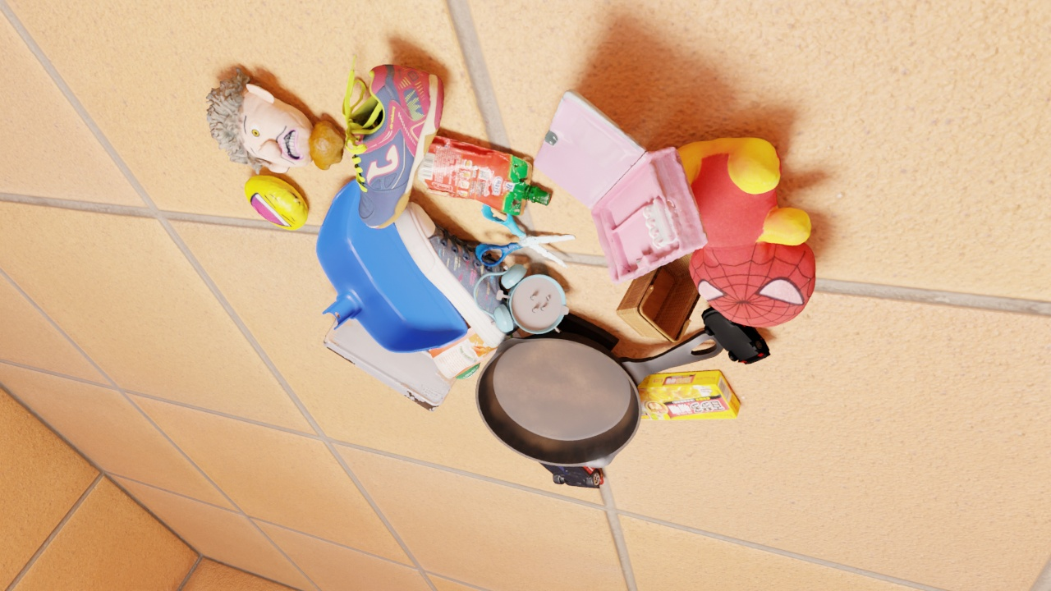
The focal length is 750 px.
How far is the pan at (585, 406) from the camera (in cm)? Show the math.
Edges: (489, 361), (721, 352)
Real size ≈ 31.2 cm
Apparent size = √((721 − 489)² + (361 − 352)²) = 232 px
Distance from the camera = focal length × real size / apparent size = 750 × 31.2 / 232 = 100.9 cm
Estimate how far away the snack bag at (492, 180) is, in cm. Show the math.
Edges: (424, 158), (551, 196)
Real size ≈ 15.1 cm
Apparent size = √((551 − 424)² + (196 − 158)²) = 133 px
Distance from the camera = focal length × real size / apparent size = 750 × 15.1 / 133 = 85.2 cm
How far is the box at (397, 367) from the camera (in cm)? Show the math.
Edges: (330, 328), (445, 398)
Real size ≈ 21.8 cm
Apparent size = √((445 − 330)² + (398 − 328)²) = 135 px
Distance from the camera = focal length × real size / apparent size = 750 × 21.8 / 135 = 121.1 cm
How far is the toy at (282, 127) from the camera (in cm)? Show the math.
Edges: (206, 95), (327, 169)
Real size ≈ 17.1 cm
Apparent size = √((327 − 206)² + (169 − 95)²) = 142 px
Distance from the camera = focal length × real size / apparent size = 750 × 17.1 / 142 = 90.3 cm
